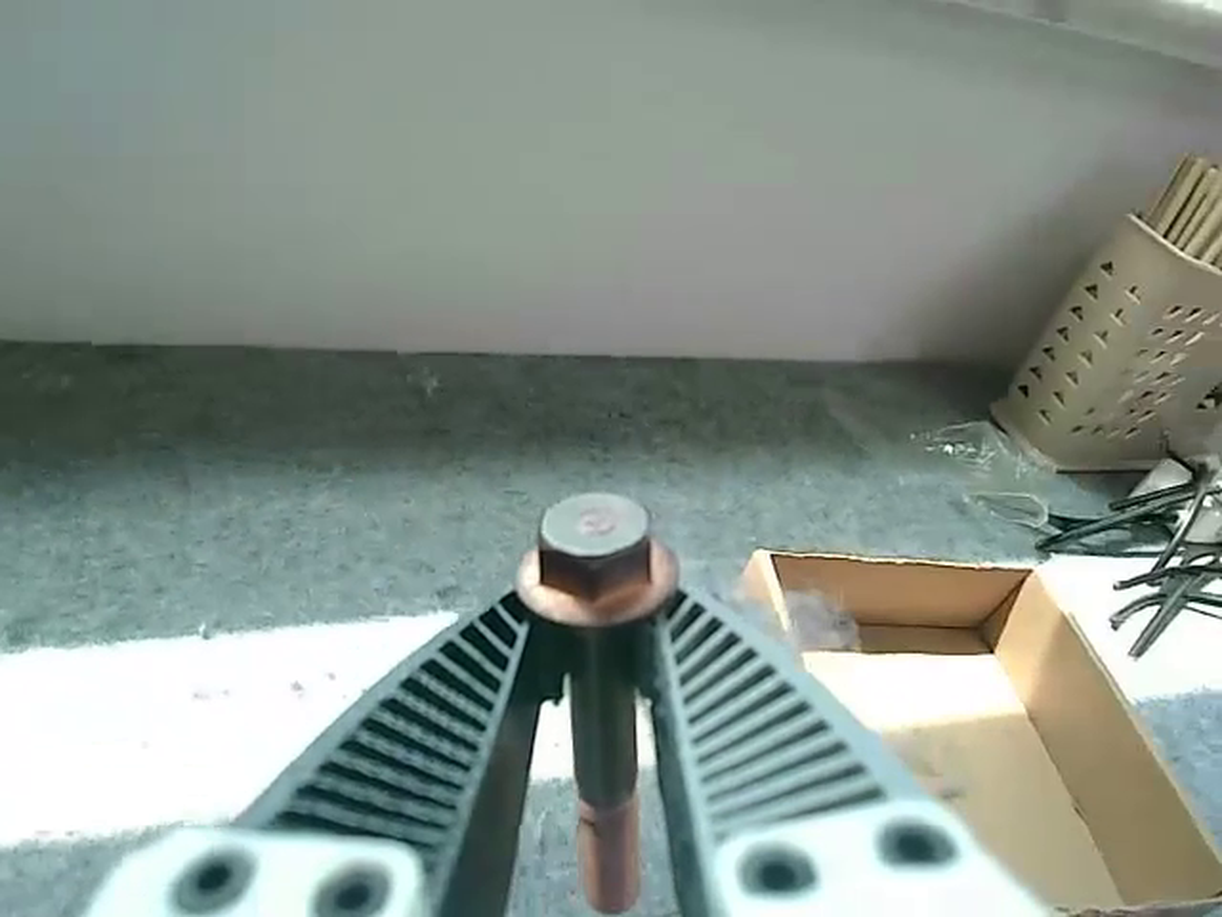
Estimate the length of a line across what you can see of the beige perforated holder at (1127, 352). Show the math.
Real size ≈ 16.0 cm
Edge pixels: (1058, 467), (1195, 258)
Size in pixels = √((1195 − 1058)² + (467 − 258)²) = 250 px
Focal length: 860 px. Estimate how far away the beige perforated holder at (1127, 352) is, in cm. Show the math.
Distance = focal length × real size ÷ size in pixels = 860 × 16.0 ÷ 250 = 55.0 cm
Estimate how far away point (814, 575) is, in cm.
39.3
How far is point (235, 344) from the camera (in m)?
0.467
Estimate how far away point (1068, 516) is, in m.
0.544
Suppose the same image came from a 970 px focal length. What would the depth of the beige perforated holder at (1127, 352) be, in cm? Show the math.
Distance = focal length × real size ÷ size in pixels = 970 × 16.0 ÷ 250 = 62.1 cm
